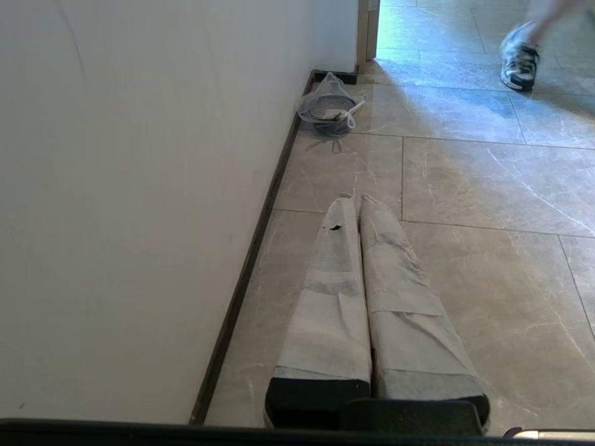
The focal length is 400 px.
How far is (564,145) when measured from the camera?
4.269 feet

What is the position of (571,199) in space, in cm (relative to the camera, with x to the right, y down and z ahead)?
(79.2, -6.9, 111.9)

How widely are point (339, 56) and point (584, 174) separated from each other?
0.969 m

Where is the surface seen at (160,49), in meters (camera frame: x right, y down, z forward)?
(-0.178, -0.226, 0.536)

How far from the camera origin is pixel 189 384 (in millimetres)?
712

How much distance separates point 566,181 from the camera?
117.2cm

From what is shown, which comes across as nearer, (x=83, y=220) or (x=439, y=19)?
(x=83, y=220)

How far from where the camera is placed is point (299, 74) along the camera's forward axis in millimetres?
1408

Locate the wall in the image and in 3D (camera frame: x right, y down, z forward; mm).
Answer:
(107,186), at (-208, -40, 453)

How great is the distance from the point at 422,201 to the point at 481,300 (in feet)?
1.146

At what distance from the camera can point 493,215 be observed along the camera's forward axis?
1.088 metres

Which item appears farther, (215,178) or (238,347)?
(238,347)

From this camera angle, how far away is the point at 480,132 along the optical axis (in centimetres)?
137.7

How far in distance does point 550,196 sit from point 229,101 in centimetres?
94.4

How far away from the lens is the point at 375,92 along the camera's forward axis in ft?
5.240

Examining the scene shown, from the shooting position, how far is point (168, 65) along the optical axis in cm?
55.7

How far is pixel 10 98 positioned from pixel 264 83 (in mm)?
743

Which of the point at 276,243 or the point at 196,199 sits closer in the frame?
the point at 196,199
